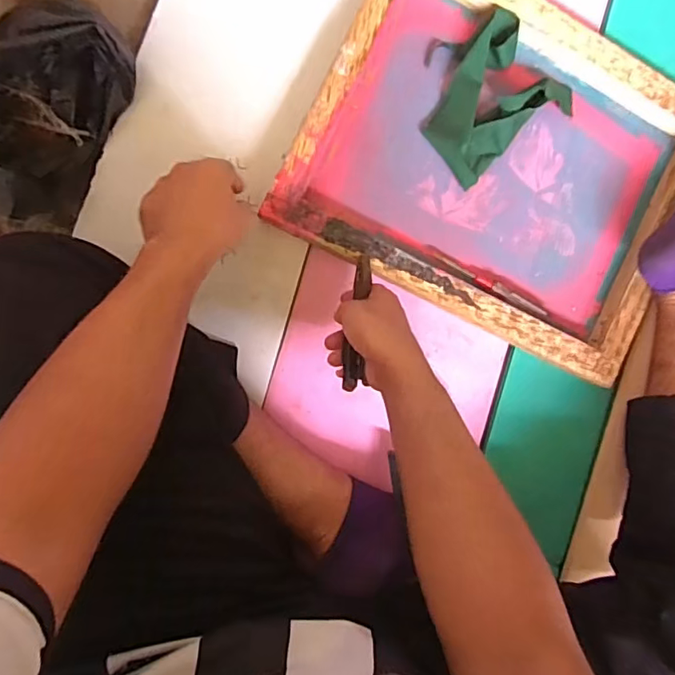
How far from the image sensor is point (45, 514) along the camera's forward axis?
13.20 inches

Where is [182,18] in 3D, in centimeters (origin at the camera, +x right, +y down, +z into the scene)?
(-16.6, -34.3, 58.3)

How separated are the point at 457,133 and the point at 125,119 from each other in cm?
36.9

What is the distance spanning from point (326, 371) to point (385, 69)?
0.358 metres

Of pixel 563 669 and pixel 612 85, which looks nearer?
pixel 563 669

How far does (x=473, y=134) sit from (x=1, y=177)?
489 mm

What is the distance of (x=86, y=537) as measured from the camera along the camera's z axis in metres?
0.354

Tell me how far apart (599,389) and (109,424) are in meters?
0.566

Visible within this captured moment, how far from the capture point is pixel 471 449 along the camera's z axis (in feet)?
1.431

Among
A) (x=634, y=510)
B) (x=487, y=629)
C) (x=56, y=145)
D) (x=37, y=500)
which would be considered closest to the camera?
(x=37, y=500)

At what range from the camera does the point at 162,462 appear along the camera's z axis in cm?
51.0

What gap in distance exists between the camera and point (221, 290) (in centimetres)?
60.5

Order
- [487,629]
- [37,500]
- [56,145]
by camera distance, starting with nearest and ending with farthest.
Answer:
[37,500], [487,629], [56,145]

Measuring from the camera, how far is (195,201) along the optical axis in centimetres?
47.8

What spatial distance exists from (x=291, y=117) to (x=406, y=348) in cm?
31.5

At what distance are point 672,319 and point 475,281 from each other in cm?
23.0

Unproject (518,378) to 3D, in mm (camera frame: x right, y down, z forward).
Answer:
(225, 51, 662)

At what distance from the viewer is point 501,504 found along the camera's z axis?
413 millimetres

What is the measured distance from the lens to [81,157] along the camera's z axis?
1.863 feet

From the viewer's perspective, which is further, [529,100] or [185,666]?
[529,100]

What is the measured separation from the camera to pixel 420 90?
63.0cm

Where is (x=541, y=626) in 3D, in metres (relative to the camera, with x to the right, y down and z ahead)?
(0.137, 0.194, 0.362)

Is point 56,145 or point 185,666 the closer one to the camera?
point 185,666
